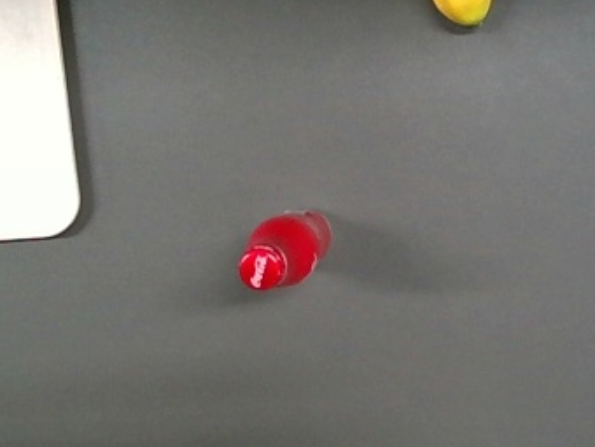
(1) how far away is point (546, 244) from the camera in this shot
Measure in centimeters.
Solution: 57.9 cm
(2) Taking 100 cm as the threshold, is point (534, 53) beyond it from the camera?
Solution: no
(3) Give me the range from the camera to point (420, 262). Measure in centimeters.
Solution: 59.4 cm
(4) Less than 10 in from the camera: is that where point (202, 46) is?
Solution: no
